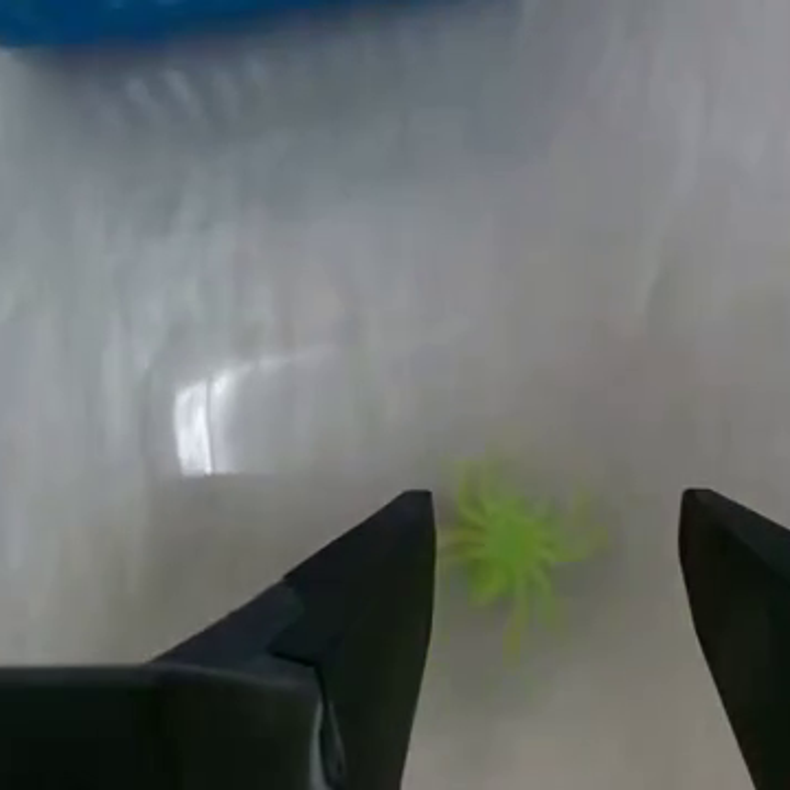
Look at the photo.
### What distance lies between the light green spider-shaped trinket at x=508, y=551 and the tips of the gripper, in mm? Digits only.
10

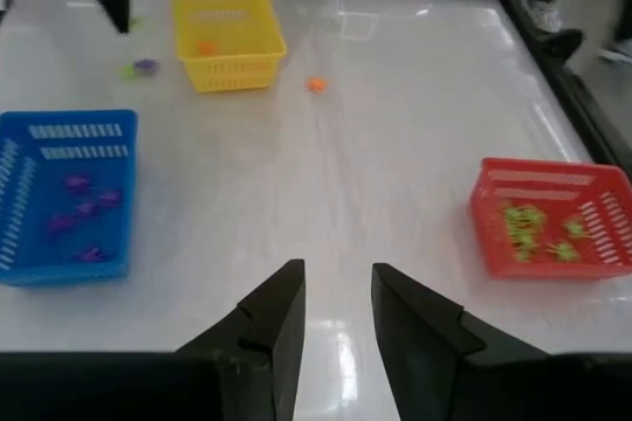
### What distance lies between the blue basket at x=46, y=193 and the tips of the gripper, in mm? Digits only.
343

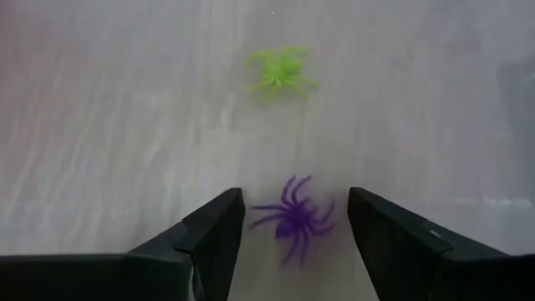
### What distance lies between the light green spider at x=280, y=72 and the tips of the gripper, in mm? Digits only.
59

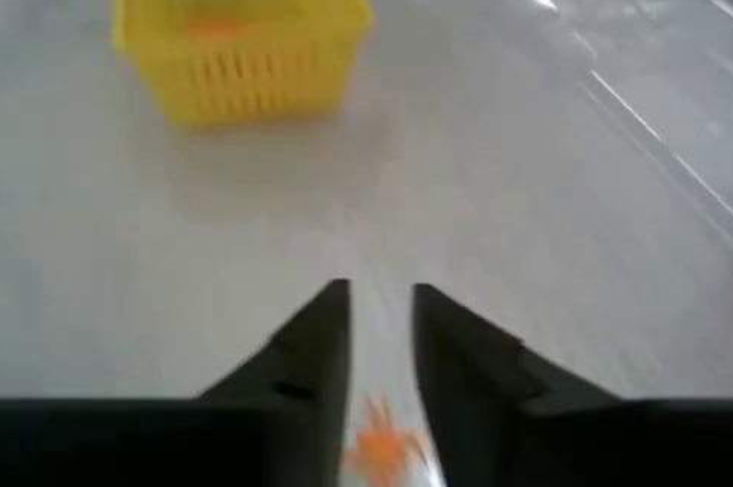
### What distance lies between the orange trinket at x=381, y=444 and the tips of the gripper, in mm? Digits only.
83

